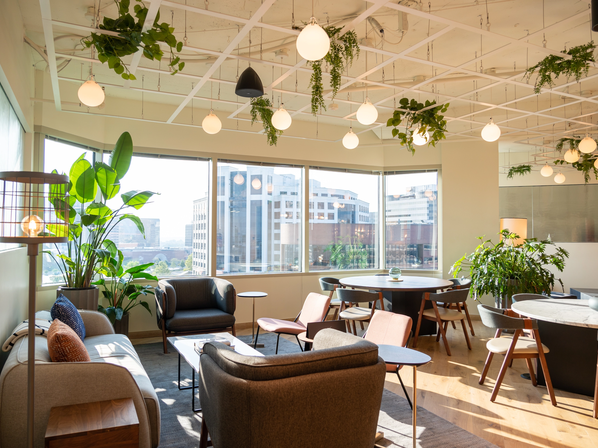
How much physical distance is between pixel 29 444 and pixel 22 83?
354 cm

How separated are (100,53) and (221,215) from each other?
420cm

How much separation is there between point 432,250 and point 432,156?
180 centimetres

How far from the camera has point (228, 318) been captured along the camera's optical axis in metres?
5.53

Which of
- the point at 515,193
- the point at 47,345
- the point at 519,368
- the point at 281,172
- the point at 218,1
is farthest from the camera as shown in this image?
the point at 515,193

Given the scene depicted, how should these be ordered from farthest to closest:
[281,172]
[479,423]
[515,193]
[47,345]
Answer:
[515,193] → [281,172] → [479,423] → [47,345]

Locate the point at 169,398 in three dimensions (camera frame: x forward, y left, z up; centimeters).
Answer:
(391, 119, -161)

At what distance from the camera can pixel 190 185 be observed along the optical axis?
6.94 meters

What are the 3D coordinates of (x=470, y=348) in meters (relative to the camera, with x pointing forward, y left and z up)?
(5.58, -2.28, -1.66)

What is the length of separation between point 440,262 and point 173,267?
15.8ft

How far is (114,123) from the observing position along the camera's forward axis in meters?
6.33

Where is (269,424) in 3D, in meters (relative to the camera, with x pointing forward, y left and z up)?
(2.01, 0.14, -0.95)

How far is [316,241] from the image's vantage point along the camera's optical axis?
7898mm

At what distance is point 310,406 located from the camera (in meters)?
2.10

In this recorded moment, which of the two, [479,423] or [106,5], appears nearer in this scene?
[479,423]

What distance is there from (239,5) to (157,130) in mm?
2987

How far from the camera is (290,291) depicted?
294 inches

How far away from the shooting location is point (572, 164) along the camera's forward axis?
847 cm

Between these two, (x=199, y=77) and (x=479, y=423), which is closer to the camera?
(x=479, y=423)

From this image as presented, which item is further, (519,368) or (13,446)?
(519,368)

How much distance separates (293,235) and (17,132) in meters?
4.56

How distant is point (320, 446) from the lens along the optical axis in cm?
215

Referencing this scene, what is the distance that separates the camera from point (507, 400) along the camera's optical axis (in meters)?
3.87
